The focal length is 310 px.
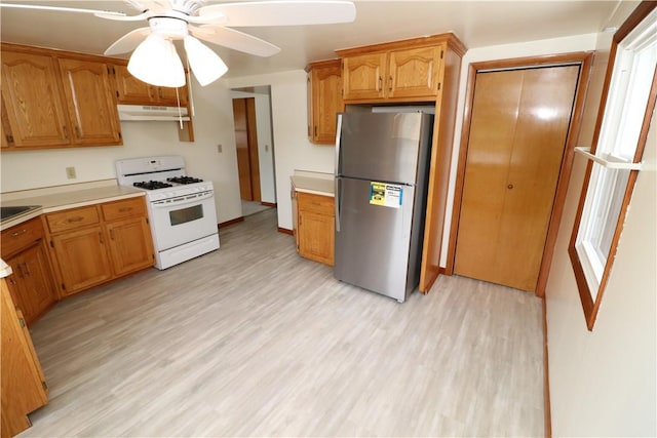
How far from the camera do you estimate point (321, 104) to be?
3.37 meters

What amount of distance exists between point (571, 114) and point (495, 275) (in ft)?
5.01

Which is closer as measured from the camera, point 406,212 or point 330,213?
point 406,212

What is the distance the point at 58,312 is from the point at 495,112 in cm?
411

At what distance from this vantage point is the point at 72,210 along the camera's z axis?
2686mm

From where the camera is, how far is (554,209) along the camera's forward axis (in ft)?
8.56

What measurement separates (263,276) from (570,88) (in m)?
3.15

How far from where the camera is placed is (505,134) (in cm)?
270

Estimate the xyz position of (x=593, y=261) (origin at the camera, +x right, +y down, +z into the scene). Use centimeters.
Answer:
(130, 21, 151)

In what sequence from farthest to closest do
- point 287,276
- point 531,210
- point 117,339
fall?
1. point 287,276
2. point 531,210
3. point 117,339

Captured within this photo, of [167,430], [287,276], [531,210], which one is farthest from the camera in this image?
[287,276]

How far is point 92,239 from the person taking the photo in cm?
285

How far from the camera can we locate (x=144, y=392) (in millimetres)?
1829

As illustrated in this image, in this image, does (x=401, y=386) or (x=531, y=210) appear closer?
(x=401, y=386)

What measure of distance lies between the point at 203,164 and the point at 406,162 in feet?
9.93

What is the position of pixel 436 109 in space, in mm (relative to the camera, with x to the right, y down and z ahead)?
(832, -844, 2373)

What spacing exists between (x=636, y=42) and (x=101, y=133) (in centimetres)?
400

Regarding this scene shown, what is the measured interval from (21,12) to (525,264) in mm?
4136

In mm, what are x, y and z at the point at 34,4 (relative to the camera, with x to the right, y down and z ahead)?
(-1675, -1222, 1759)

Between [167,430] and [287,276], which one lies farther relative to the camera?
[287,276]

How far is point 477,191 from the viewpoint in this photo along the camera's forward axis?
293 cm

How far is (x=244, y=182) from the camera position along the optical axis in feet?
19.8

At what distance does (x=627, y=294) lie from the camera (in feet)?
3.16
